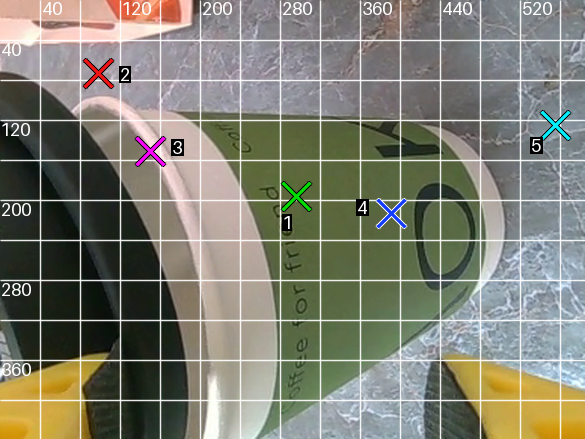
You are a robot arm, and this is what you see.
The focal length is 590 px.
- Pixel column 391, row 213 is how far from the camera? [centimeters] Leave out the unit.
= 13.3
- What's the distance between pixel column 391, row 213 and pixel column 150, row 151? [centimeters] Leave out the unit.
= 5.7
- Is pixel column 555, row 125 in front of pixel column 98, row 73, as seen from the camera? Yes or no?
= Yes
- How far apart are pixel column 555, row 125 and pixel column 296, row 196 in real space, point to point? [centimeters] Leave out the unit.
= 8.6
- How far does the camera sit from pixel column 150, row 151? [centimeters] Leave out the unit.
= 10.0
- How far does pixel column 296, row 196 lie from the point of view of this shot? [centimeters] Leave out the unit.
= 11.4
